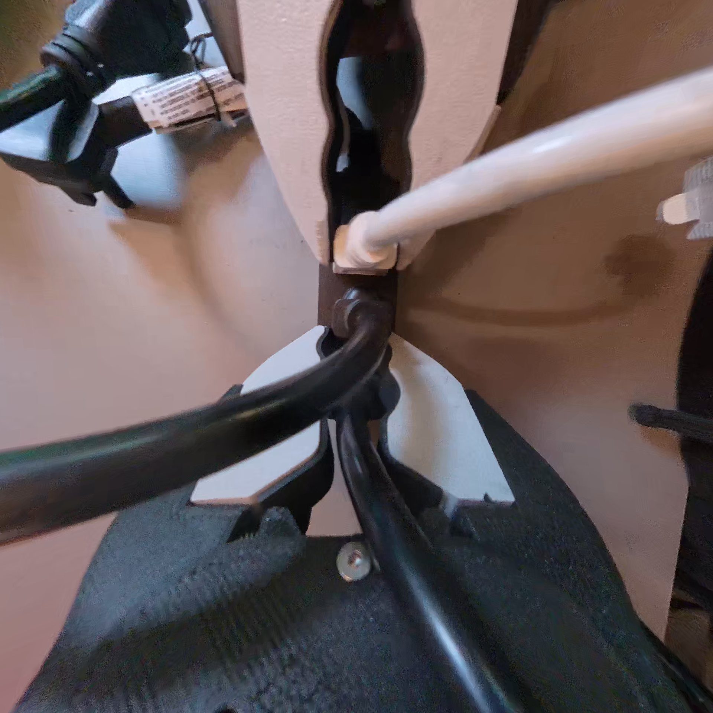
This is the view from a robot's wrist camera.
(1) For this image, is the camera closer to the surface at <183, 48> or not, when compared with the spare black plug at pixel <77, 127>?
Solution: No
(2) I want to know how far the surface at <308, 627> is from the camera. Roughly is fine.
Solution: 43 mm or so.
(3) I want to know how far the surface at <699, 282> is from the camera. Roughly is fine.
Solution: Around 178 mm.
